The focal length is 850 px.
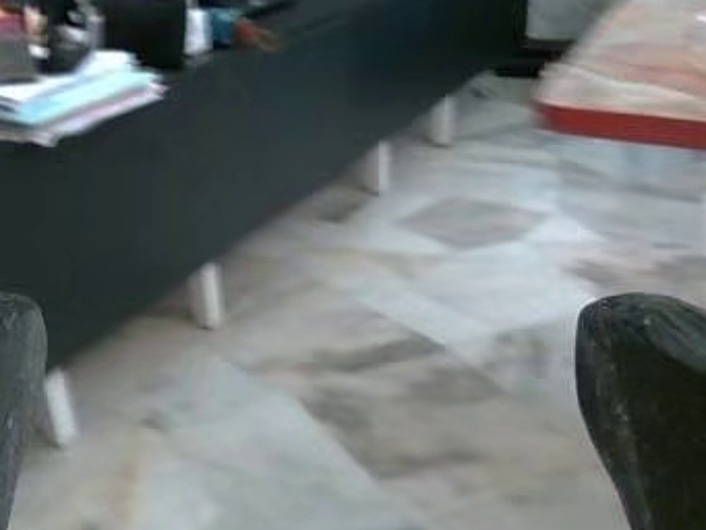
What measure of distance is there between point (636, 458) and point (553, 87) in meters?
0.496

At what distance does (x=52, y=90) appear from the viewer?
0.958 m

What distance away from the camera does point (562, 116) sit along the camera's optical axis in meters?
0.538

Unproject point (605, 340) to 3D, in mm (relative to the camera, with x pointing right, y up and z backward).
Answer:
(28, -8, -99)

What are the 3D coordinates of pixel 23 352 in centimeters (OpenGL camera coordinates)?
(-3.7, -1.0, -9.2)

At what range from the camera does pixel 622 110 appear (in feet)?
1.710

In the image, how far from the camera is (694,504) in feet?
0.271

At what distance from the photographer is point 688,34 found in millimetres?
653

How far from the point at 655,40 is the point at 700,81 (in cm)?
10.6

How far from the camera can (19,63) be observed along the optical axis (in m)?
0.974

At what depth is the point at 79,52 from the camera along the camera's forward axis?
1.033m

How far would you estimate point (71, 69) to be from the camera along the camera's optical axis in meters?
1.017

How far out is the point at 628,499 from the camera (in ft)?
0.318

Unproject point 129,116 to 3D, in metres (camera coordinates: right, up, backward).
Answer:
(-0.297, 0.197, -1.095)
